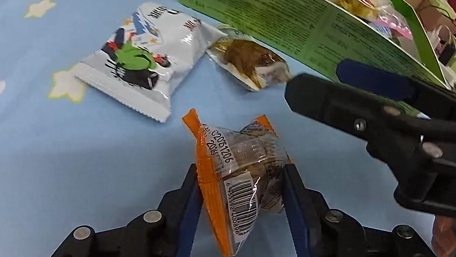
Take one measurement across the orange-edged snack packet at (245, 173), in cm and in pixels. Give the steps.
Physical size ≈ 3.9 cm
Edge pixels: (199, 185), (284, 164)
Size in pixels = √((284 - 199)² + (185 - 164)²) = 88 px
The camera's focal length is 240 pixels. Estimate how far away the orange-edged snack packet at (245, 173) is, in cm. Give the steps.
Distance from the camera = focal length · physical size / size in pixels = 240 · 3.9 / 88 = 10.6 cm
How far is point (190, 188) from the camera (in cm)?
9.2
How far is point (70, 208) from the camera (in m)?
0.102
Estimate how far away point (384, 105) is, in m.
0.080
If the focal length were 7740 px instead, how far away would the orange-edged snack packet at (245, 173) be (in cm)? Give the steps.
Distance from the camera = focal length · physical size / size in pixels = 7740 · 3.9 / 88 = 343.0 cm
